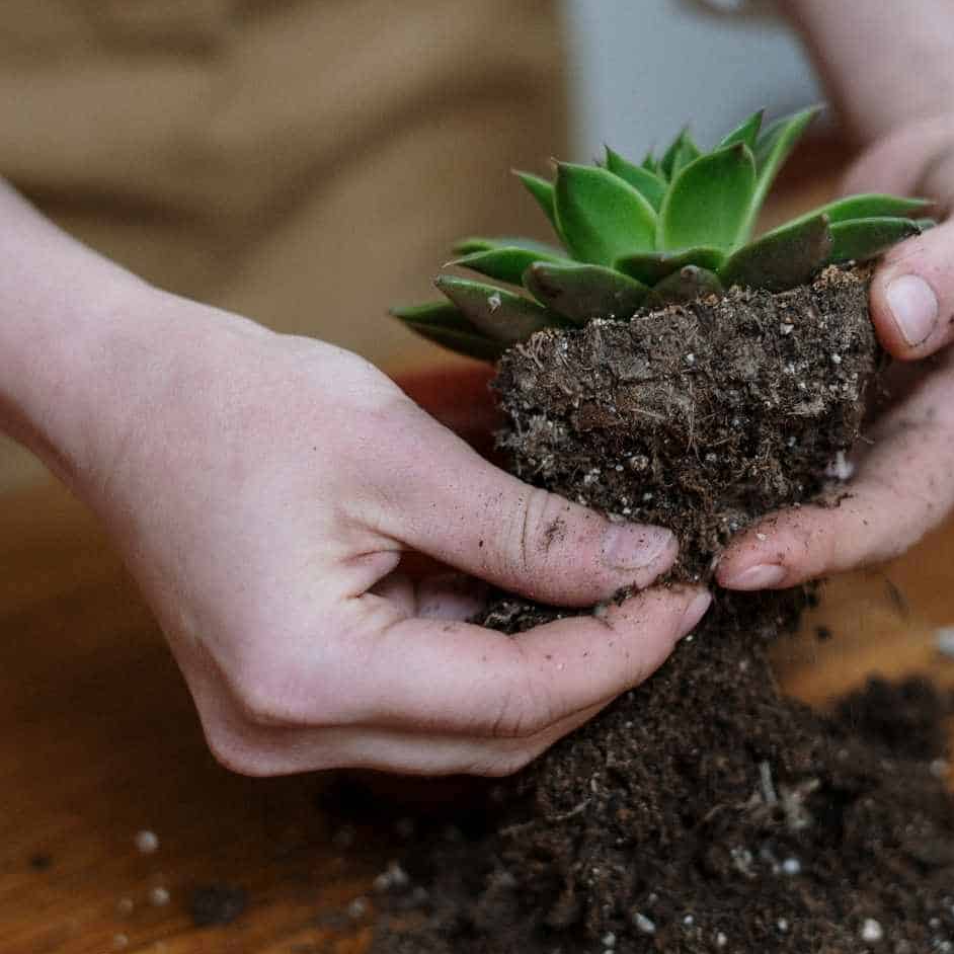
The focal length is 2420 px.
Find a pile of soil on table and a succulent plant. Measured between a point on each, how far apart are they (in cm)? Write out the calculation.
Pile of soil on table: pixel (716, 896), depth ≈ 57.1 cm
Succulent plant: pixel (652, 241), depth ≈ 53.4 cm
Offset in the image plane ≈ 15.3 cm
Depth offset = 57.1 - 53.4 = 3.7 cm
Total distance = sqrt(offset in the image plane^2 + depth offset^2) = sqrt(15.3^2 + 3.7^2) = 15.7 cm
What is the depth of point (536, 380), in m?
0.523
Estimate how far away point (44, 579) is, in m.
0.708
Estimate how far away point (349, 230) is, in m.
0.868
